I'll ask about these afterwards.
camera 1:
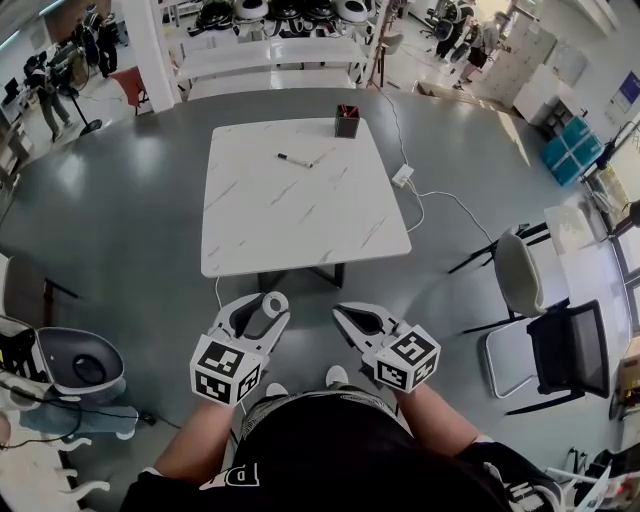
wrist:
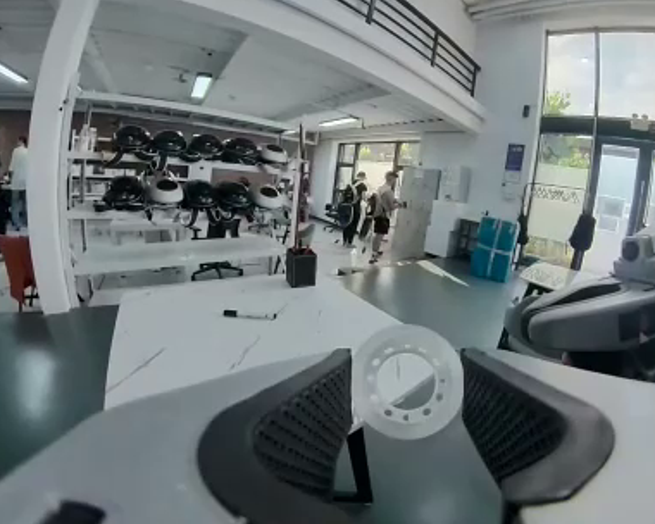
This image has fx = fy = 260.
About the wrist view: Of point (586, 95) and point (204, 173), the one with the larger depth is point (204, 173).
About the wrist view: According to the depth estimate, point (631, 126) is 1.77 m from the camera.
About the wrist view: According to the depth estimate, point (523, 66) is 2.82 m from the camera.
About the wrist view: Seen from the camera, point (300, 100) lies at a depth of 4.41 m.
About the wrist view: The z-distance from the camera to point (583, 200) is 2.65 m.
